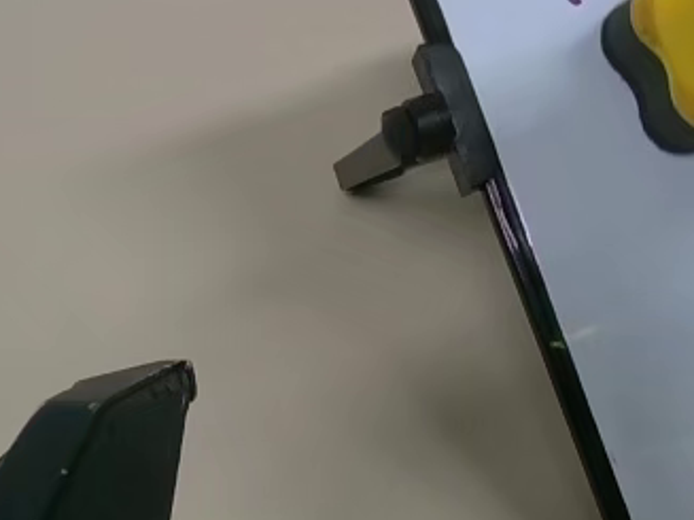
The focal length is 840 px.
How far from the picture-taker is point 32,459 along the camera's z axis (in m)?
0.07

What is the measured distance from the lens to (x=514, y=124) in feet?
0.59

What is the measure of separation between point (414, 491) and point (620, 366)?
65 millimetres

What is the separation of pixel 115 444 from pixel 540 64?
0.453 feet

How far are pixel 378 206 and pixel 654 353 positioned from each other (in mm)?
121

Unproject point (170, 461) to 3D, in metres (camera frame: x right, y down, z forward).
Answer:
(-0.020, 0.023, 0.096)

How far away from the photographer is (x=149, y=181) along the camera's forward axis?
0.29 metres

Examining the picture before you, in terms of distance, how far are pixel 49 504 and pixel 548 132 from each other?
0.14m

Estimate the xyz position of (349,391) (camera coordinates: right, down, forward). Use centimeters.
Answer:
(0.1, 3.6, 23.0)

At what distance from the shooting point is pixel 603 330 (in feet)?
0.57

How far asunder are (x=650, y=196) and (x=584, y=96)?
2.6 centimetres

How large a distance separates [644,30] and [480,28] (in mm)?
34

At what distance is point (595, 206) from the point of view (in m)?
0.18

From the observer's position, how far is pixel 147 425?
87 millimetres

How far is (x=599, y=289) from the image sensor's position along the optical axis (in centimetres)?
17.7

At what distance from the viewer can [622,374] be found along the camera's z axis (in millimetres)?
174

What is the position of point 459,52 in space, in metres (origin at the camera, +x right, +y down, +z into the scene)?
(0.024, -0.045, 0.182)

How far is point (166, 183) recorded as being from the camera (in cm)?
28.8
